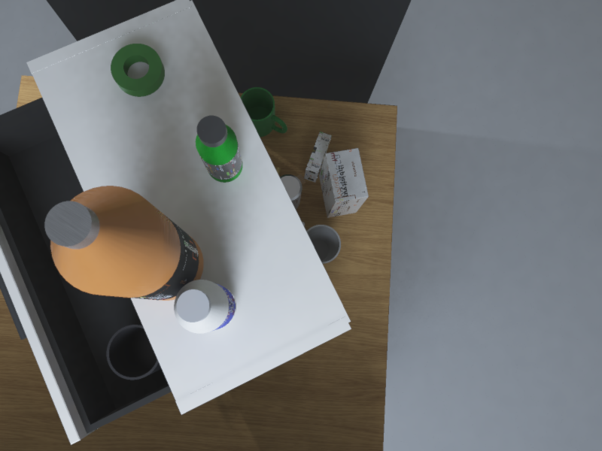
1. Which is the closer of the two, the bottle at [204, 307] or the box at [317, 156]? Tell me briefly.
The bottle.
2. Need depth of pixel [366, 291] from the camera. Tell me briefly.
Pixel [366, 291] sits about 112.7 cm away.
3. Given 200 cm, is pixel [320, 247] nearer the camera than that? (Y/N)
Y
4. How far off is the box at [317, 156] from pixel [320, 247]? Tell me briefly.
They're about 19.3 cm apart.
